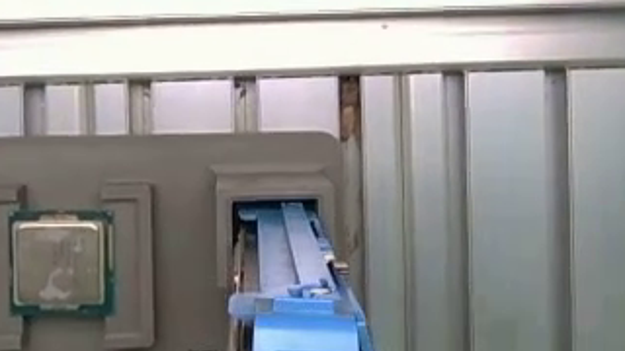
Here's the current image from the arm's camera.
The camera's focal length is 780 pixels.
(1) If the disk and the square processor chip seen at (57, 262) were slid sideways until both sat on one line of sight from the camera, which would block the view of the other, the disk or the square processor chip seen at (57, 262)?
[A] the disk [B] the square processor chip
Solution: A
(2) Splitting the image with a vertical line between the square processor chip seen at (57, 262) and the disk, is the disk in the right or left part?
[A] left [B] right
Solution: B
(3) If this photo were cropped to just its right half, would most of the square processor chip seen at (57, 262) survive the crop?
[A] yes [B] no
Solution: B
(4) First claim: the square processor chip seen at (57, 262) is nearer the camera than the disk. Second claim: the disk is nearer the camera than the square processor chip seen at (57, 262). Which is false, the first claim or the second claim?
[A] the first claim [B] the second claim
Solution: A
